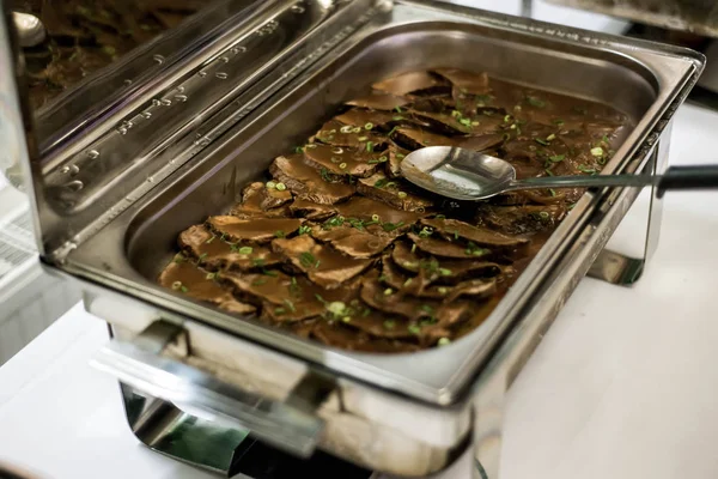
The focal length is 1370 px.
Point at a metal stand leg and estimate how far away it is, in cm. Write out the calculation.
Pixel: (181, 432)
Opposite edges: (125, 406), (233, 456)
Size in pixels = √((233 − 125)² + (456 − 406)²) = 119 px
Real size ≈ 10.3 cm
Distance from the camera = focal length × real size ÷ size in pixels = 1370 × 10.3 ÷ 119 = 118.6 cm
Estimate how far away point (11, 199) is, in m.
1.36
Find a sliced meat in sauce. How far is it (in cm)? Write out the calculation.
Pixel: (389, 226)
Opposite edges: (195, 298), (622, 115)
Size in pixels = √((622 − 195)² + (298 − 115)²) = 465 px
Real size ≈ 40.7 cm
Distance from the camera = focal length × real size ÷ size in pixels = 1370 × 40.7 ÷ 465 = 119.9 cm
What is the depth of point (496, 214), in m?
1.22
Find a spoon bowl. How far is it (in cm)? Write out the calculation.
Pixel: (457, 173)
Opposite edges: (401, 165), (515, 180)
Size in pixels = √((515 − 401)² + (180 − 165)²) = 115 px
Real size ≈ 10.5 cm
Distance from the camera = focal length × real size ÷ size in pixels = 1370 × 10.5 ÷ 115 = 125.1 cm
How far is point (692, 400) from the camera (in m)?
1.23
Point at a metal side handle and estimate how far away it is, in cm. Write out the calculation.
Pixel: (215, 393)
Opposite edges: (101, 350), (321, 431)
Size in pixels = √((321 − 101)² + (431 − 350)²) = 234 px
Real size ≈ 17.2 cm
Distance from the camera = focal length × real size ÷ size in pixels = 1370 × 17.2 ÷ 234 = 100.7 cm
